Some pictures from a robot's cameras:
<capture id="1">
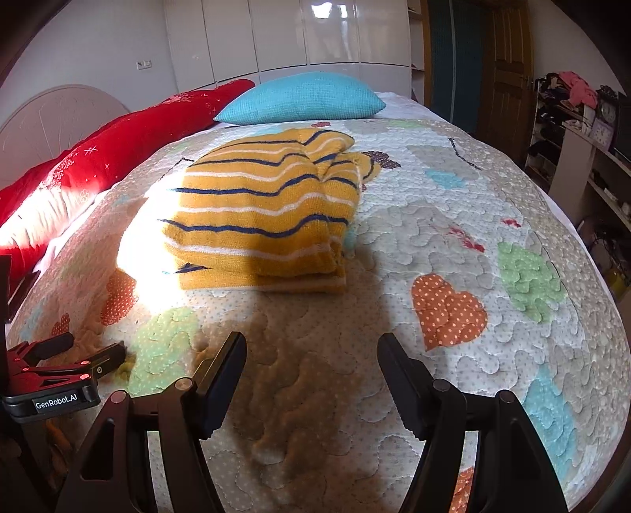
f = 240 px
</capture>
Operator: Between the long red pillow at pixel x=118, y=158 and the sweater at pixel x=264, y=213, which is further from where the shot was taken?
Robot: the long red pillow
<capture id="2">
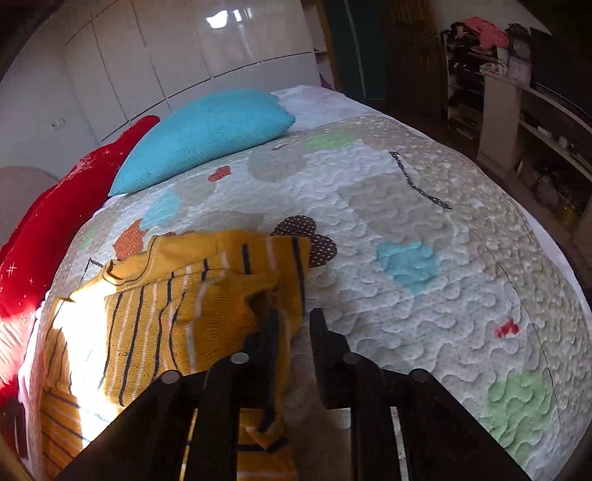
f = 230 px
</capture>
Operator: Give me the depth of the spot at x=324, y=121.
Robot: approximately 0.465 m
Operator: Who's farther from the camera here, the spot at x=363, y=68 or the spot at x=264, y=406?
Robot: the spot at x=363, y=68
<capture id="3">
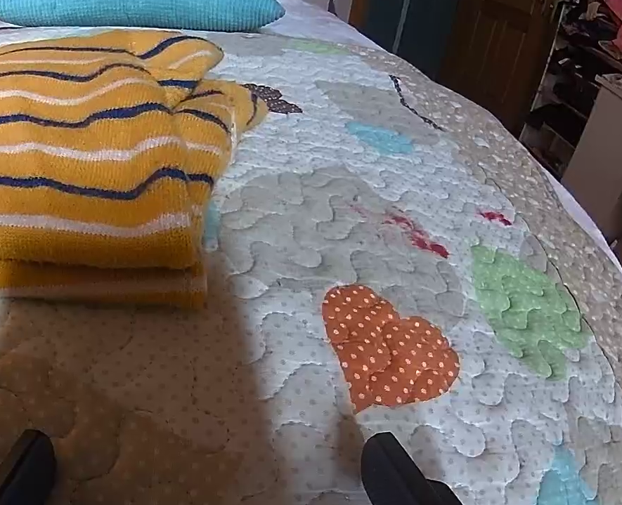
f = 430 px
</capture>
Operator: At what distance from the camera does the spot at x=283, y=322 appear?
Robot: approximately 0.158 m
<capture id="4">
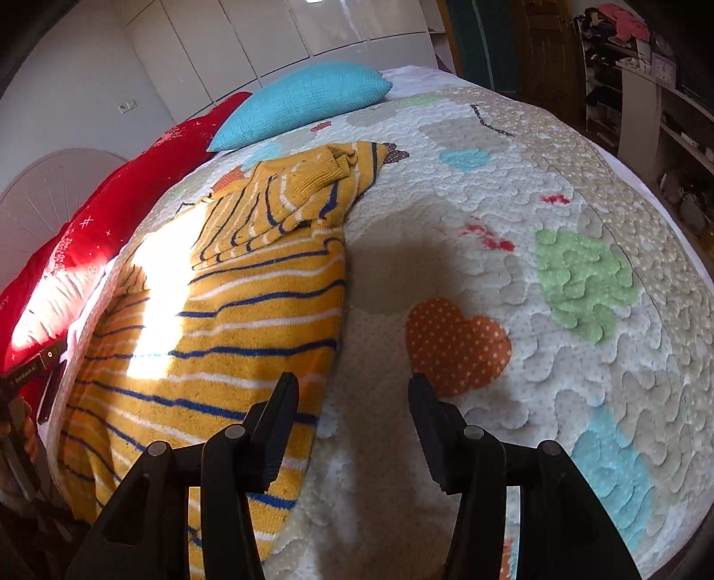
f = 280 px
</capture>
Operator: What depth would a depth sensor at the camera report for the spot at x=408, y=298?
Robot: approximately 0.160 m
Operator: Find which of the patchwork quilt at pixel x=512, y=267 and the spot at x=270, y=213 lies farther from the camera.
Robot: the spot at x=270, y=213
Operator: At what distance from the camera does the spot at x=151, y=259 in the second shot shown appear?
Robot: approximately 0.237 m
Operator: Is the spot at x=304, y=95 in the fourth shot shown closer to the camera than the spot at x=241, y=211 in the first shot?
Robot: no
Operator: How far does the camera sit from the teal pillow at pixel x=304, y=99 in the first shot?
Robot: approximately 0.482 m
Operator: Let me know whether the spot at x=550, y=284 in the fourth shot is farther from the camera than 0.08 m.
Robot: yes
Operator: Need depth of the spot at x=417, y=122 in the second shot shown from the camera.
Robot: approximately 1.681 m
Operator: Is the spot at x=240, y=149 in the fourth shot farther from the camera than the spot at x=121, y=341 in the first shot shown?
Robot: yes
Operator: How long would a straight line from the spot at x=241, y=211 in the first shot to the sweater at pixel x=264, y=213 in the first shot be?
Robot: approximately 0.020 m
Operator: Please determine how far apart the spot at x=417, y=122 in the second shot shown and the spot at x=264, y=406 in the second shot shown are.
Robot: approximately 2.424 m
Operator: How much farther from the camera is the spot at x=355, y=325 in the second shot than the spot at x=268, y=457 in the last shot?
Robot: 0.087 m
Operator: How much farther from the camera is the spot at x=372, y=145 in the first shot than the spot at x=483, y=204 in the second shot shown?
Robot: 0.181 m
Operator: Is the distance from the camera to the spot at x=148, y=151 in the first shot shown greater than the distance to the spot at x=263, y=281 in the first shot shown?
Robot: yes
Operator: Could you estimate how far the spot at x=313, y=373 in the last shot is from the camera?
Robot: approximately 0.136 m
